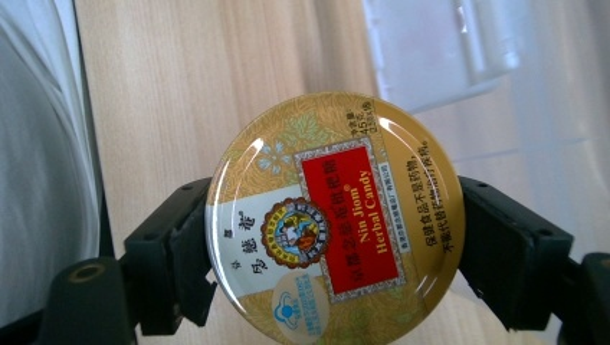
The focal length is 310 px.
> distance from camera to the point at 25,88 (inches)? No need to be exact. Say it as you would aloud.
seven inches
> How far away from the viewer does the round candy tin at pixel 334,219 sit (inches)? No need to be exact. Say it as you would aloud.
three inches
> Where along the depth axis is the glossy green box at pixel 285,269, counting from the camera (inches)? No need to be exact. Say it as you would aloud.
glossy green box not found
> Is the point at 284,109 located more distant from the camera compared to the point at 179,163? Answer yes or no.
no
